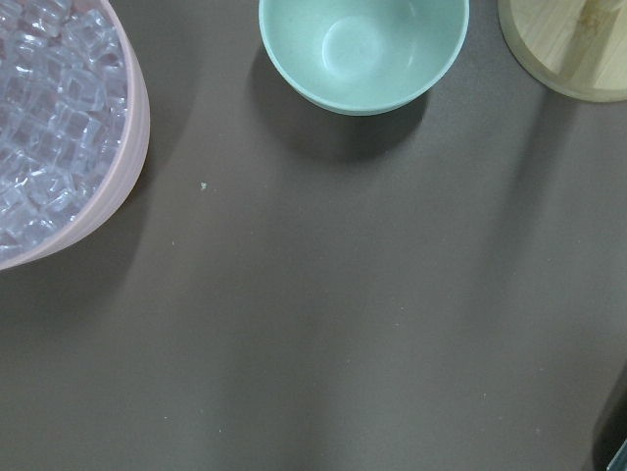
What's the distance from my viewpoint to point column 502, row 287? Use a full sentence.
The camera sees point column 502, row 287 at a depth of 12.9 in.

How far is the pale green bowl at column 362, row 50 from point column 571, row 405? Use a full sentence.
The actual distance between the pale green bowl at column 362, row 50 and point column 571, row 405 is close to 11.7 in.

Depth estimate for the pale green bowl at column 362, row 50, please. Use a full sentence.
Along the camera's viewing axis, the pale green bowl at column 362, row 50 is 13.4 in out.

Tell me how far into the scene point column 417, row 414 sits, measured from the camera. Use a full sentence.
Along the camera's viewing axis, point column 417, row 414 is 12.7 in out.

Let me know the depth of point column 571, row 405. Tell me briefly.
The depth of point column 571, row 405 is 12.5 in.

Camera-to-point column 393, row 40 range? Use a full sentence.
Looking through the camera, point column 393, row 40 is about 13.2 in away.

